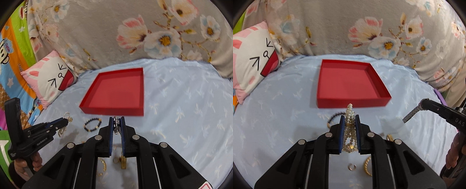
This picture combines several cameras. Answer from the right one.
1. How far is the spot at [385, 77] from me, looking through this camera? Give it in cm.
45.7 centimeters
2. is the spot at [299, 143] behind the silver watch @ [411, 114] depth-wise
no
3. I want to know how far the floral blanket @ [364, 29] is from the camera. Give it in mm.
385 millimeters
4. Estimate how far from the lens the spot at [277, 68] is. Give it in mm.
424 millimeters
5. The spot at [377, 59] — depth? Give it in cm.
56.7 centimeters
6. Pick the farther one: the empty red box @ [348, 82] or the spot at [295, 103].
the empty red box @ [348, 82]
